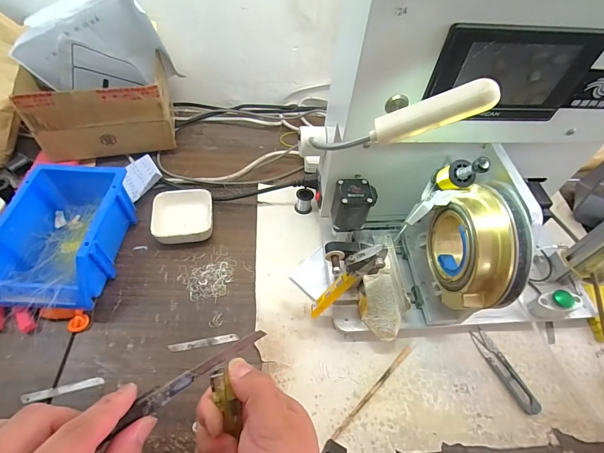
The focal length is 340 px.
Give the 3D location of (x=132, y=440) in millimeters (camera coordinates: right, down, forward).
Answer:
(-103, 130, 209)

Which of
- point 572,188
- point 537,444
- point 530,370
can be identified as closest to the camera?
point 537,444

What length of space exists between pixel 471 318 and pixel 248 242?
0.315 meters

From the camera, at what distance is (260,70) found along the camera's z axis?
0.631 metres

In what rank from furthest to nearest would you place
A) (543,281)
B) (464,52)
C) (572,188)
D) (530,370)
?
(572,188) > (543,281) > (530,370) > (464,52)

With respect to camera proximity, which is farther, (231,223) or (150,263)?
(231,223)

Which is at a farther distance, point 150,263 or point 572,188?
point 572,188

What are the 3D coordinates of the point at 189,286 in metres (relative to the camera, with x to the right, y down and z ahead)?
(-0.149, 0.079, 0.456)

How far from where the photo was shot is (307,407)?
38.1cm

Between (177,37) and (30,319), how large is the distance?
18.48 inches

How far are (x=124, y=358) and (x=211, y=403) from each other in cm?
20.6

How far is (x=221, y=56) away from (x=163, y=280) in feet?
1.317

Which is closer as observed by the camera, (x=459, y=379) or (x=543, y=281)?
(x=459, y=379)

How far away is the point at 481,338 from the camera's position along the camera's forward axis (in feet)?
1.439

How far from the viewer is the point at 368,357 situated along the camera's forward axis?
0.419 m

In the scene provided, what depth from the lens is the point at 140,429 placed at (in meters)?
0.215

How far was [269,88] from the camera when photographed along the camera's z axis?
2.156 feet

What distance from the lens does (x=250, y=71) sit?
24.87 inches

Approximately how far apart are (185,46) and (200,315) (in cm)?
44.9

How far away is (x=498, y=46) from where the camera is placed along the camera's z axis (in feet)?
0.912

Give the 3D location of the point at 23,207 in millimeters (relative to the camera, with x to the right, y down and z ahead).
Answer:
(-360, -24, 444)

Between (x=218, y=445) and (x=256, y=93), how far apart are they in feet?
1.935

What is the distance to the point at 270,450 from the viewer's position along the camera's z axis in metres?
0.217
